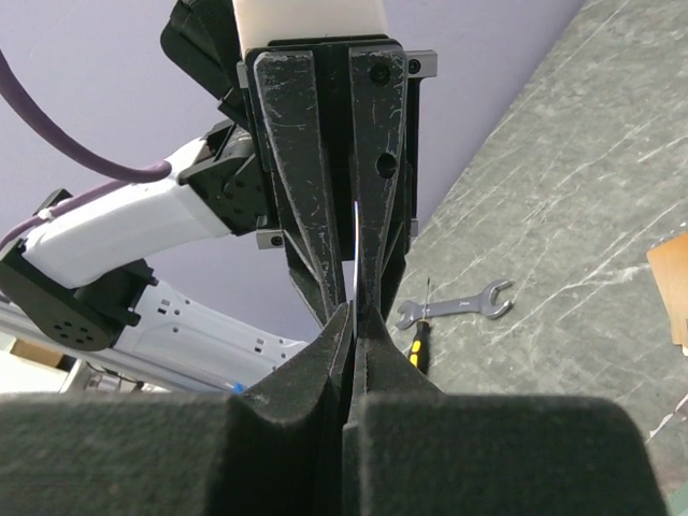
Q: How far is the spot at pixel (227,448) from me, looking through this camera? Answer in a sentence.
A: Relative to the camera, the spot at pixel (227,448) sits at a depth of 34 millimetres.
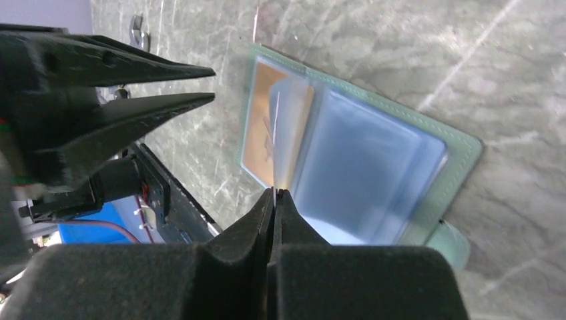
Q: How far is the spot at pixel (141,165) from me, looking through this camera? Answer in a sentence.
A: Relative to the camera, the spot at pixel (141,165) sits at a depth of 443 millimetres.
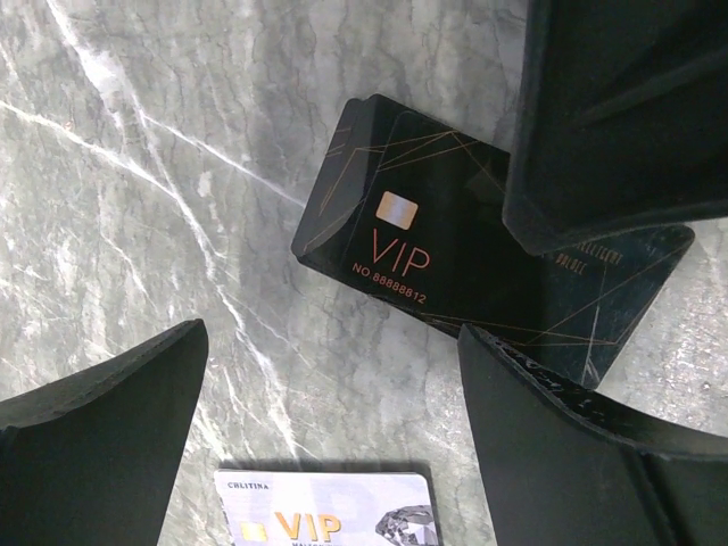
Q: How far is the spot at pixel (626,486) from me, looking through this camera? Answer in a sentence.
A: Relative to the camera, the spot at pixel (626,486) sits at a depth of 60 millimetres.
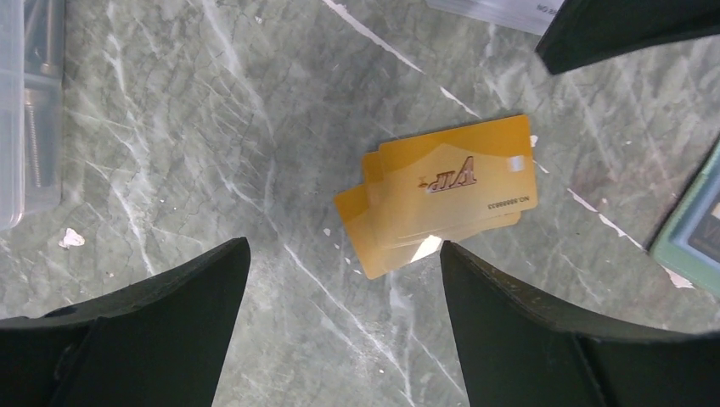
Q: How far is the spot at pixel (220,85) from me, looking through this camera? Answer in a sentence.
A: Relative to the camera, the spot at pixel (220,85) sits at a depth of 188 millimetres.
